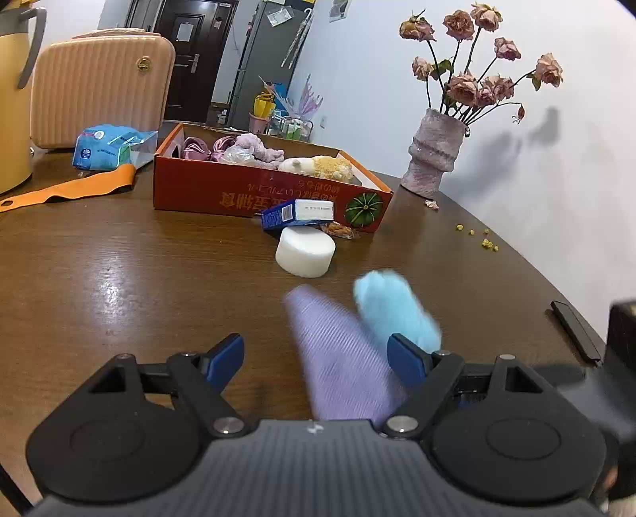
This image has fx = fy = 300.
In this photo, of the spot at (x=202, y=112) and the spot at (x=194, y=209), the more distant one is the spot at (x=202, y=112).
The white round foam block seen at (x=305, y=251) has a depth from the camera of 0.295 m.
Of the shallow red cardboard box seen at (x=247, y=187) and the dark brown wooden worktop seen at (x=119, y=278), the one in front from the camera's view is the dark brown wooden worktop.
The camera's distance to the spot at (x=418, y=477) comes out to 0.042 m.
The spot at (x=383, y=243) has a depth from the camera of 0.436 m.
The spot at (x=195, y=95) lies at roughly 3.782 m from the camera.
